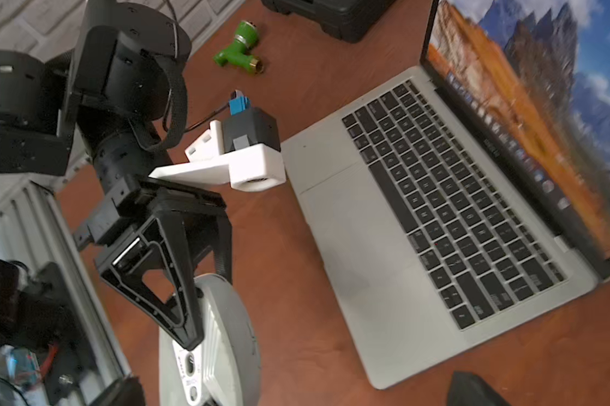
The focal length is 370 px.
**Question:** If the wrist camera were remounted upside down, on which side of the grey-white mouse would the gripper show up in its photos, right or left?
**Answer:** left

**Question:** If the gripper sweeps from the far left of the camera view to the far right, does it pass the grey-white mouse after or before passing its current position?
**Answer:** before

